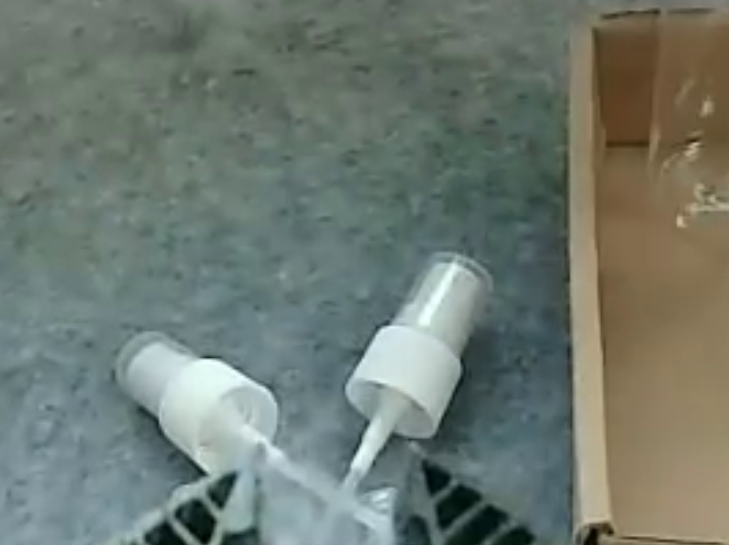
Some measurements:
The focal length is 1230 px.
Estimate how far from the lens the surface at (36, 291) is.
~0.457 metres
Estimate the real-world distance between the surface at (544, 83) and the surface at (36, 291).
~0.223 metres
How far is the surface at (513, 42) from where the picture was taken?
~0.544 metres
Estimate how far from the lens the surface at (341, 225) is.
~0.467 metres
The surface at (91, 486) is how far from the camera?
~0.385 metres
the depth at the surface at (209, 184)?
~0.493 metres
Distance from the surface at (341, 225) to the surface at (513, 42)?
~0.134 metres
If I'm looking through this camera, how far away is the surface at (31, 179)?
~0.508 metres
